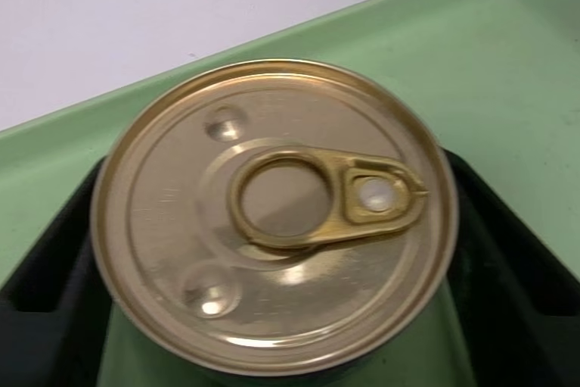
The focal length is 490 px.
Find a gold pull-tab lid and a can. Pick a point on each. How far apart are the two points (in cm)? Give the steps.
Gold pull-tab lid: pixel (366, 200), depth ~ 8.1 cm
Can: pixel (275, 204), depth ~ 8.3 cm
Offset across the image ~ 1.5 cm
Depth offset = 8.3 - 8.1 = 0.2 cm
Straight-line distance = sqrt(offset across the image**2 + depth offset**2) = sqrt(1.5**2 + 0.2**2) = 1.5 cm
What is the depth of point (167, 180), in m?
0.09
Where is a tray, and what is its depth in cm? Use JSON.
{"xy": [544, 48], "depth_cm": 15.0}
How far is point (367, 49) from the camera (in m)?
0.16
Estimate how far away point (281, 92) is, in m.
0.10
